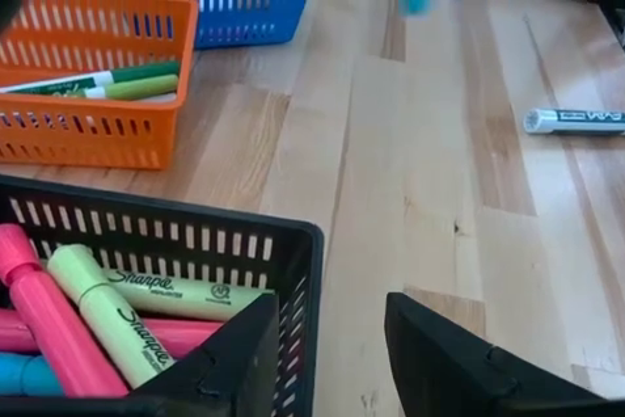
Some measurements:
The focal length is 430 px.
Is the black tray at (190,249) right of the gripper or left of it?
left
gripper pushed 5 cm where it points... still short of the black tray at (190,249)?
yep
